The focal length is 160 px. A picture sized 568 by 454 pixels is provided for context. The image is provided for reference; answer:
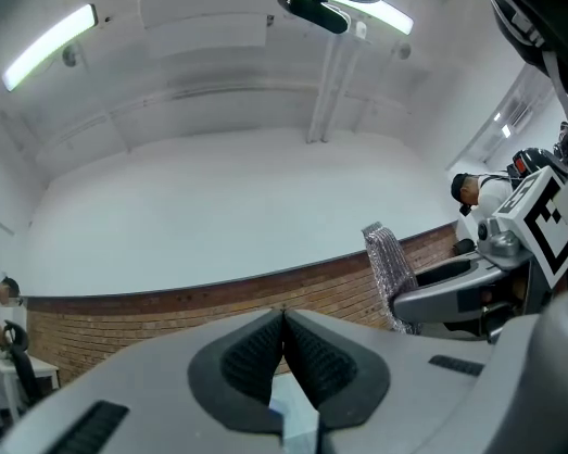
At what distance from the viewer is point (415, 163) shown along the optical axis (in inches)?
94.93

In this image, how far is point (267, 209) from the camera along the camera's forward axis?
1393 mm

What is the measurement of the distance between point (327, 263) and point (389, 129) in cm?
277.6

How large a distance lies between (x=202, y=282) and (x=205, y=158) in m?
1.343

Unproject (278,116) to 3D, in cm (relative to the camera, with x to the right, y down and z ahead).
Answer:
(-6.6, -142.9, 189.1)

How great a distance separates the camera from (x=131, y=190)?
126.8cm

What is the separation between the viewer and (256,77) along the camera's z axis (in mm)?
1432

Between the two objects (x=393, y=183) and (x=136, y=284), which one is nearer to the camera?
(x=136, y=284)

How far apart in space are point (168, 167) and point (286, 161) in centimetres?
129.4

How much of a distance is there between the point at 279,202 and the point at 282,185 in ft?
0.746

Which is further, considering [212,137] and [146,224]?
[212,137]

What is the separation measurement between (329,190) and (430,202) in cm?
165.6

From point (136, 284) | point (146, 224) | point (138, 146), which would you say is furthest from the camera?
point (138, 146)

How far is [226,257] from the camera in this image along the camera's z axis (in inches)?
44.08

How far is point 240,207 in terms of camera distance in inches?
53.47

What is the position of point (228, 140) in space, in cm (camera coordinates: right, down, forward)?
(-68.8, -108.4, 185.4)

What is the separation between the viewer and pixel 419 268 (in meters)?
1.487

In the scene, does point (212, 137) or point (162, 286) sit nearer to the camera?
point (162, 286)

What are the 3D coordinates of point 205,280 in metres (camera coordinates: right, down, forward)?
(-0.529, 0.364, 1.013)

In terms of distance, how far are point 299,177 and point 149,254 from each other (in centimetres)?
151.8

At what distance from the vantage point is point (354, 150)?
2148 millimetres

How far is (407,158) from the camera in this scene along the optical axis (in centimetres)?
243.8

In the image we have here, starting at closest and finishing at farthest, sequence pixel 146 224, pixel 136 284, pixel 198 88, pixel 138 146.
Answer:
pixel 136 284 → pixel 146 224 → pixel 198 88 → pixel 138 146
